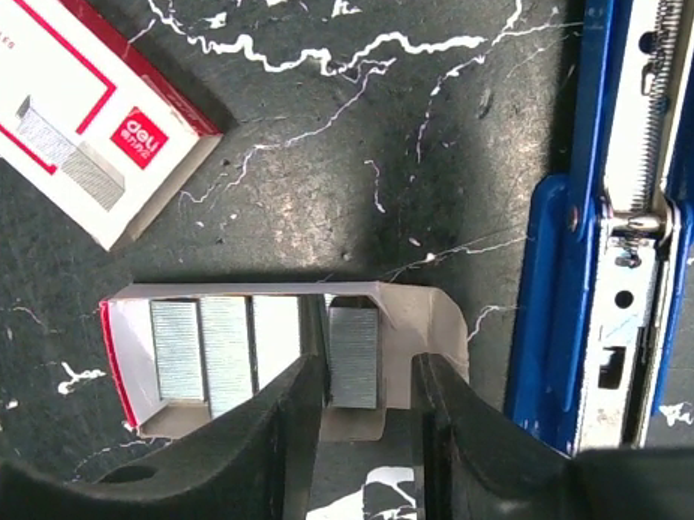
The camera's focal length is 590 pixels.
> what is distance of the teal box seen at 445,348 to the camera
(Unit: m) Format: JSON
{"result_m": null}
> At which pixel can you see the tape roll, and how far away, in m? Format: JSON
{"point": null, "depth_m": null}
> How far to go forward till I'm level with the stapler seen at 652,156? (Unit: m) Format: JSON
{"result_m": 0.013}
